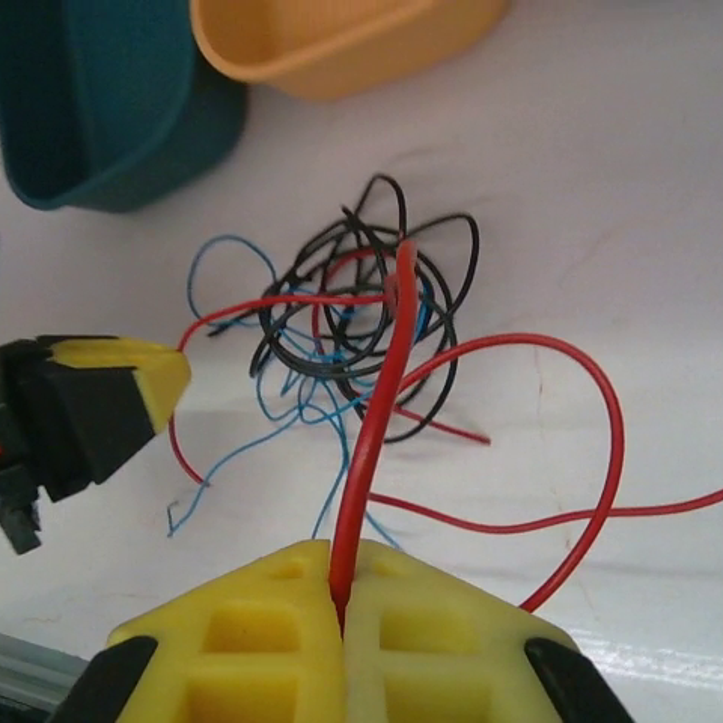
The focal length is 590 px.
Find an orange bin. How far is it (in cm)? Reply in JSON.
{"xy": [314, 48], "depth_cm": 26.6}
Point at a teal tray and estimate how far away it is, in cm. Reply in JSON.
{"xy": [113, 112], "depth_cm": 42.0}
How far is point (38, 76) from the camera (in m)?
0.409
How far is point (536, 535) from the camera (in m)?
0.279
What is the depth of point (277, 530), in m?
0.349
